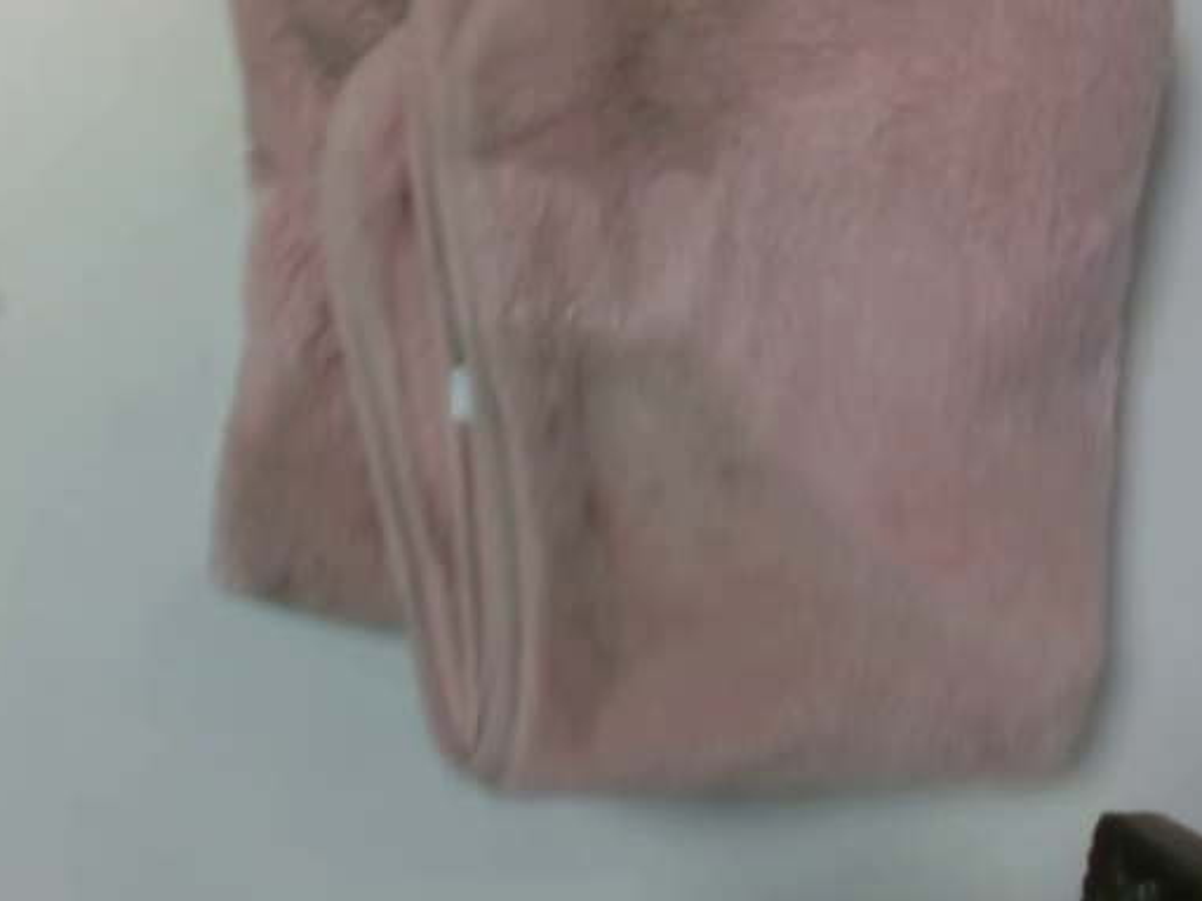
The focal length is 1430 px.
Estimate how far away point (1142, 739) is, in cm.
34.1
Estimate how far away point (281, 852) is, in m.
0.338
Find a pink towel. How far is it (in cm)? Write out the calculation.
Pixel: (768, 271)
Edge pixels: (354, 395), (1116, 395)
Apparent size = 1116 - 354 = 762 px
True size ≈ 15.8 cm
Depth = focal length · true size / apparent size = 1430 · 15.8 / 762 = 29.7 cm
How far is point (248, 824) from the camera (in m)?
0.336
